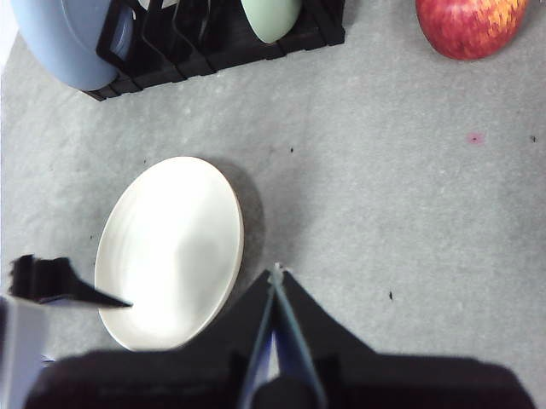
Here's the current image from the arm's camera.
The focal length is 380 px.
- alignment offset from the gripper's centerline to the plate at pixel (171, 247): 11.8 cm left, 12.6 cm down
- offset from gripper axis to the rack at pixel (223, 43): 6.7 cm left, 8.4 cm up
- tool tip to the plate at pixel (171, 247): 31.4 cm
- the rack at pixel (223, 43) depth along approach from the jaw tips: 38.8 cm
